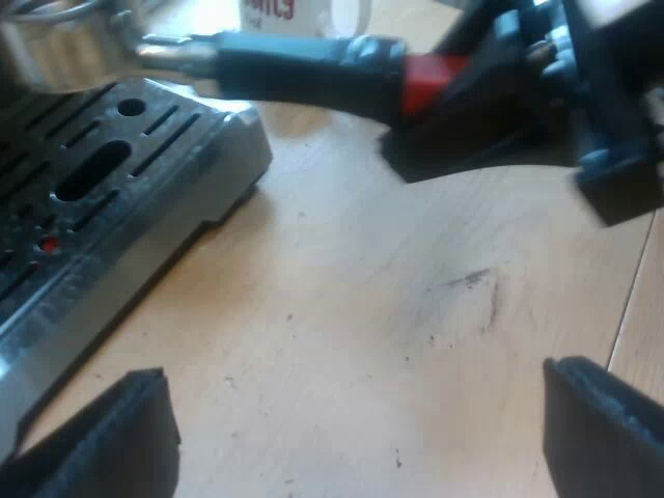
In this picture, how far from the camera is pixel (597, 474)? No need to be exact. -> Roughly 10 centimeters.
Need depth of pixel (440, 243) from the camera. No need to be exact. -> Its depth is about 42 centimeters.
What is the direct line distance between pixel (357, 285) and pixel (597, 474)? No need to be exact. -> It's about 29 centimeters.
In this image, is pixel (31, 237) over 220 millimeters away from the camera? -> yep
